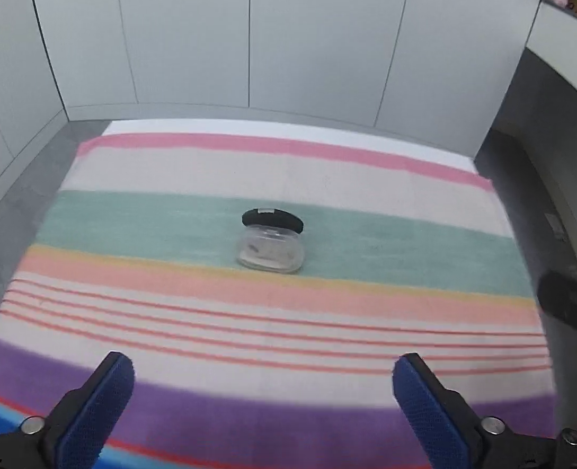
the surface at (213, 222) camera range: 30.5 centimetres
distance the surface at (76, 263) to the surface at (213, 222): 14.1 centimetres
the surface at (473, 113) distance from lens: 99.4 centimetres
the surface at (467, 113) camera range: 100.2 centimetres
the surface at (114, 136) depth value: 38.9 centimetres
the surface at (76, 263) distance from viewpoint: 26.0 centimetres
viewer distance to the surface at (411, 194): 35.9 centimetres
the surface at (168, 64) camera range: 102.3 centimetres
